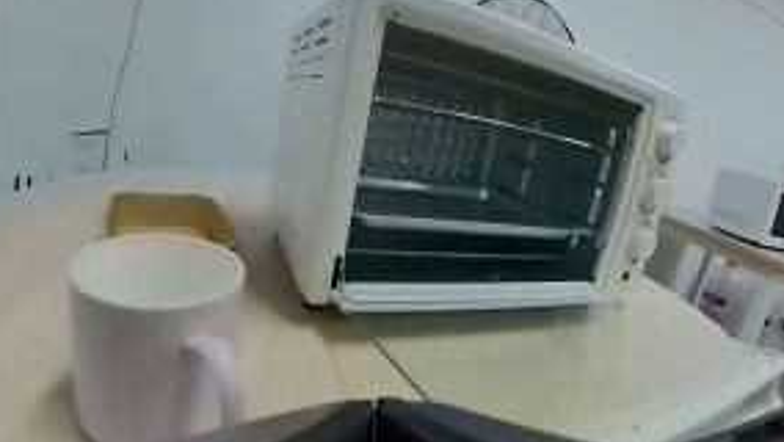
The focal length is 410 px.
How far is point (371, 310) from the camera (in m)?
0.328
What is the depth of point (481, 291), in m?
0.380
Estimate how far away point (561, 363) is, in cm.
32.3
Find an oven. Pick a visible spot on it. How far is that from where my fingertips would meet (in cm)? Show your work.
Where the fingertips would meet: at (395, 396), depth ≈ 11.0 cm
Oven: at (476, 161), depth ≈ 61.9 cm
Forward = object depth − fingertip depth = 61.9 − 11.0 = 50.9 cm
Right of the fingertips ≈ 15.8 cm
Down from the fingertips ≈ -12.0 cm
Straight-line distance = √(forward² + right² + down²) = √(50.9² + 15.8² + (-12.0)²) = 54.6 cm
